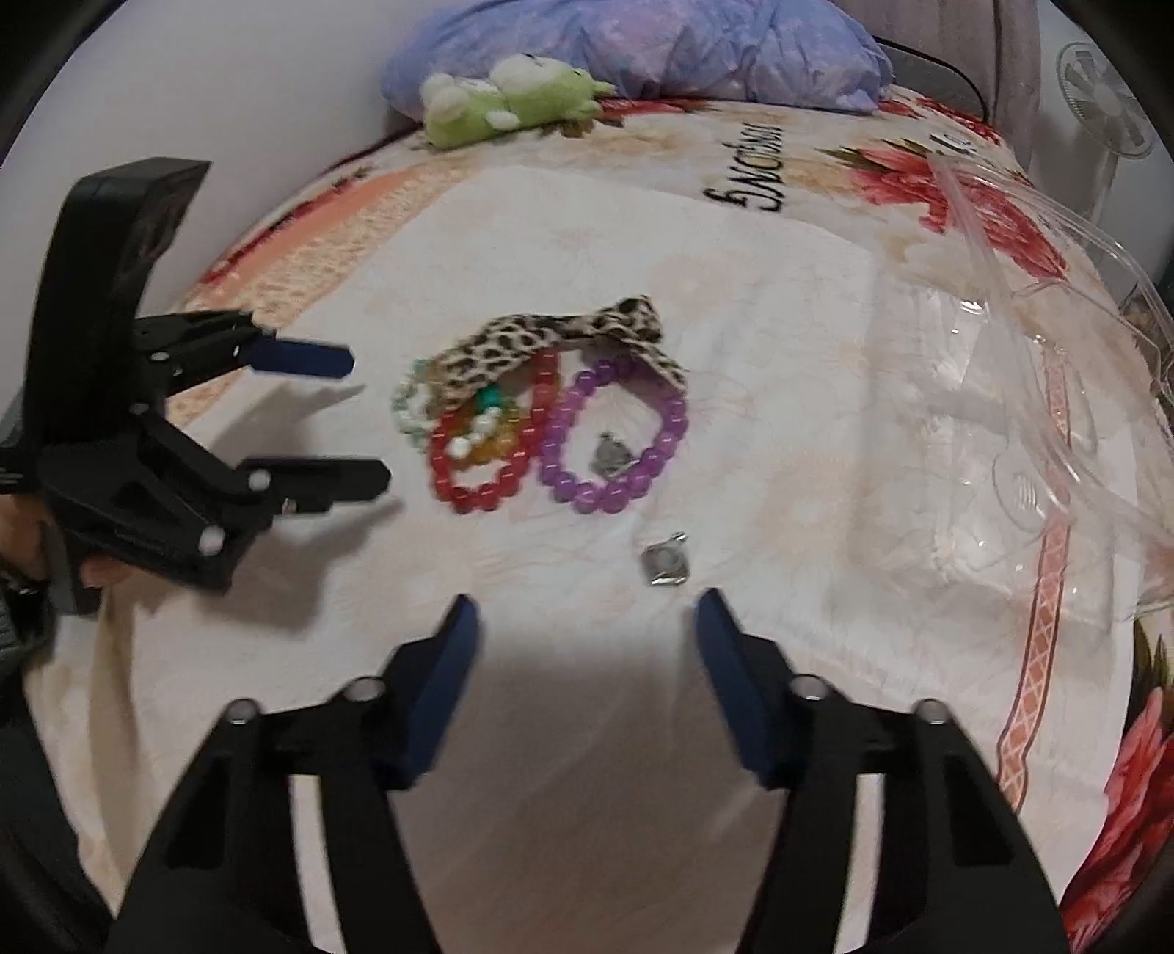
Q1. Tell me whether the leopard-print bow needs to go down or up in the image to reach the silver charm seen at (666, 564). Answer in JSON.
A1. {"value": "down"}

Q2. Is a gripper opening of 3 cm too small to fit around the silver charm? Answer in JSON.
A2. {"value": false}

